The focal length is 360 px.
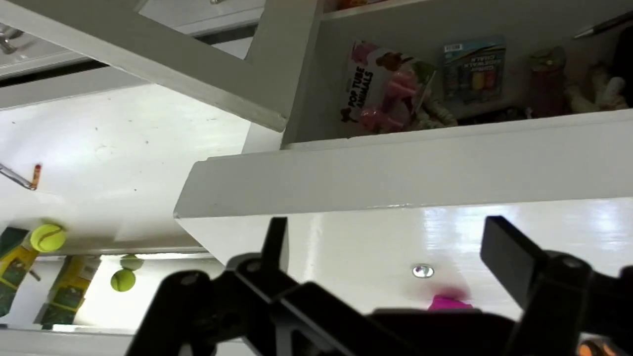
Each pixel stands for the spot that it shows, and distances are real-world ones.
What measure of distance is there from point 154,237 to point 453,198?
74.8 cm

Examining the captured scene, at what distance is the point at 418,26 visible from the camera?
535 mm

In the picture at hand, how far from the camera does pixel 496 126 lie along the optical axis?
0.261m

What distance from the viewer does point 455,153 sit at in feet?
0.836

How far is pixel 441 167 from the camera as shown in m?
0.251

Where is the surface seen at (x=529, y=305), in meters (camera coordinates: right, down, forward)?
(0.052, 0.031, 0.089)

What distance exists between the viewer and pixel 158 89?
47.3 centimetres

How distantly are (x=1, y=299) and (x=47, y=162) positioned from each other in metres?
0.405

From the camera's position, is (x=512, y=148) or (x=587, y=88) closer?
(x=512, y=148)

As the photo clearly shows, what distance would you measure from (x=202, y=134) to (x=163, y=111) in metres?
0.059

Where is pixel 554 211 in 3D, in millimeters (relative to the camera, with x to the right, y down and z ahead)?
(148, 19, 229)

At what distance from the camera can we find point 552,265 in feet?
0.375

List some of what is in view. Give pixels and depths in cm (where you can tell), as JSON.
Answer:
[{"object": "small shiny disc", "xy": [423, 271], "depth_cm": 31.6}, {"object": "pink bowl", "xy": [447, 303]}]

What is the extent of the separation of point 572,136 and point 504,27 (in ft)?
1.174

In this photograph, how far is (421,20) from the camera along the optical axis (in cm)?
52.6

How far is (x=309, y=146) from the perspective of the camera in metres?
0.307

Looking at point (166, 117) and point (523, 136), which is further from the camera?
point (166, 117)

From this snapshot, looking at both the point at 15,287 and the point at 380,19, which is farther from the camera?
the point at 15,287
